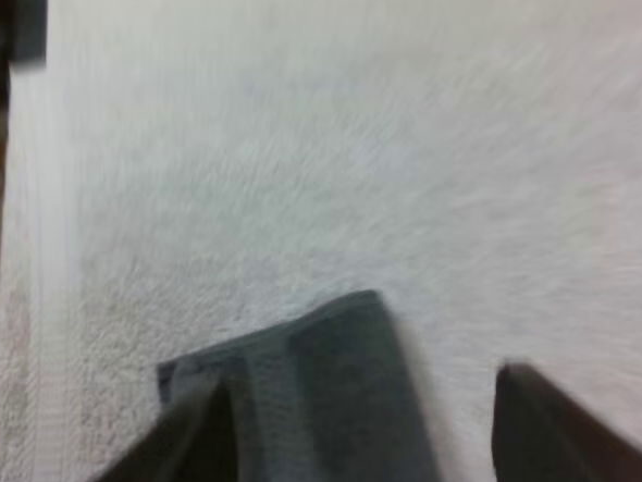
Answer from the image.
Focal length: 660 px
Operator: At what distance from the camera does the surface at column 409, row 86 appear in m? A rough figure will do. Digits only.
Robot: 0.36
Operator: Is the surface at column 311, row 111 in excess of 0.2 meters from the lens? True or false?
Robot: true
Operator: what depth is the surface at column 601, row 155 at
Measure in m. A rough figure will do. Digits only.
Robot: 0.34
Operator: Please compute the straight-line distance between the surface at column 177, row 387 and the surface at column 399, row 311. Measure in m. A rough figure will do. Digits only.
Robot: 0.12
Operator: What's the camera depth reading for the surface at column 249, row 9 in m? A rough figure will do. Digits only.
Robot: 0.38
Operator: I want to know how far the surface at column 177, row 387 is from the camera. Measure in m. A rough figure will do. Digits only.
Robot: 0.33
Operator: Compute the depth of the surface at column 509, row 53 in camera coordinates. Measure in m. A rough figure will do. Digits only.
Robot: 0.35
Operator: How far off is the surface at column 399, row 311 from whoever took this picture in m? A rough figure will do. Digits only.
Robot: 0.33
